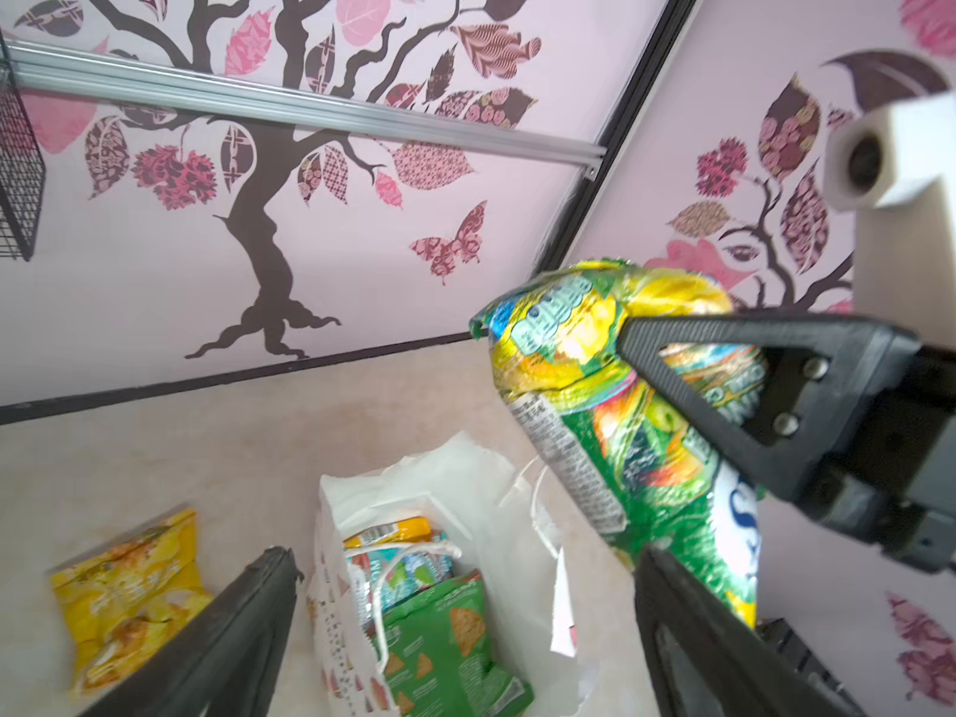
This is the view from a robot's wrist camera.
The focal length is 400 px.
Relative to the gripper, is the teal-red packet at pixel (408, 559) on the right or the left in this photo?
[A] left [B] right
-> [A]
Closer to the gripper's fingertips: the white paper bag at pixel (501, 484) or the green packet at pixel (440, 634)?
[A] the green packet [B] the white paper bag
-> [B]
